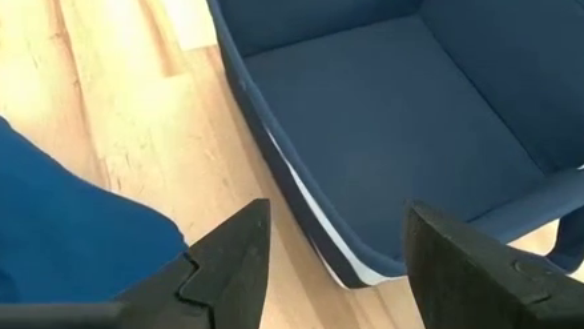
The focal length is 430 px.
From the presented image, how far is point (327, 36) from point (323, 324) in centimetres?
27.6

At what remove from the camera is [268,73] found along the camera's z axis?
15.97 inches

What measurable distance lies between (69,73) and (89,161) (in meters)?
0.093

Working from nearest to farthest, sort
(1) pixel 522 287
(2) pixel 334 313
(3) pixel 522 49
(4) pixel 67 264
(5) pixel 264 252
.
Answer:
1. (1) pixel 522 287
2. (5) pixel 264 252
3. (4) pixel 67 264
4. (2) pixel 334 313
5. (3) pixel 522 49

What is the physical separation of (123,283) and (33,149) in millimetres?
108

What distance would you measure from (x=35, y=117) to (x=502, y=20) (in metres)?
0.420

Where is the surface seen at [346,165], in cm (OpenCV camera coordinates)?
(4.7, 0.1, 37.3)

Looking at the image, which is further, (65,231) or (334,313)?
(334,313)

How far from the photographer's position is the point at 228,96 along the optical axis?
39.3cm

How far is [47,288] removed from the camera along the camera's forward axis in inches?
8.40

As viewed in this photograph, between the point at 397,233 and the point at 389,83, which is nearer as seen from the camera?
the point at 397,233

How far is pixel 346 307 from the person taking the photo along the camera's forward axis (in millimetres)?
318

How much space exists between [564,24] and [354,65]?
0.184 meters

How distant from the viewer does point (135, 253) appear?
22.9 centimetres

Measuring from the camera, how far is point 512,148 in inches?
15.86

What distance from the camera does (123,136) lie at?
359mm

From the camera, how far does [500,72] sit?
40.4 centimetres

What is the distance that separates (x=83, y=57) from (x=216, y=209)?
192 mm

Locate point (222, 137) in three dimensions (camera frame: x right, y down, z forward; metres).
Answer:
(-0.059, -0.023, 0.371)

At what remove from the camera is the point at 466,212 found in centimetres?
36.3

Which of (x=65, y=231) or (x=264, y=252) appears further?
(x=65, y=231)

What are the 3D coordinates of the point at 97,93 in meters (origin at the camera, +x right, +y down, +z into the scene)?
(-0.169, -0.062, 0.375)

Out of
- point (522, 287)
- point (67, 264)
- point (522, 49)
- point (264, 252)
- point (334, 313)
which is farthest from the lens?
point (522, 49)
